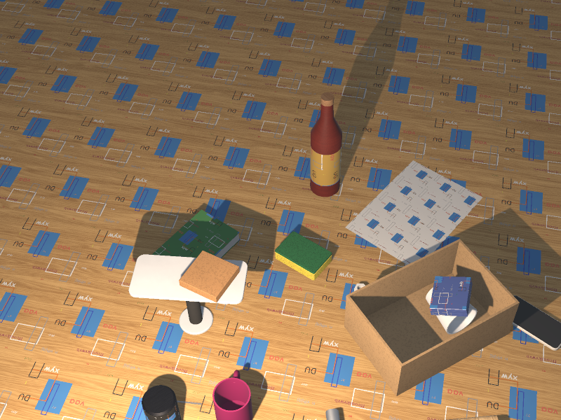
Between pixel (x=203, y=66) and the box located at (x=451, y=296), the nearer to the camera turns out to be the box located at (x=451, y=296).
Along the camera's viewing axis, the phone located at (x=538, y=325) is 1.80 metres out.
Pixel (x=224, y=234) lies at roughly 1.97 metres from the camera.
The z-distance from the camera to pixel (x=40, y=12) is 2.63 metres.
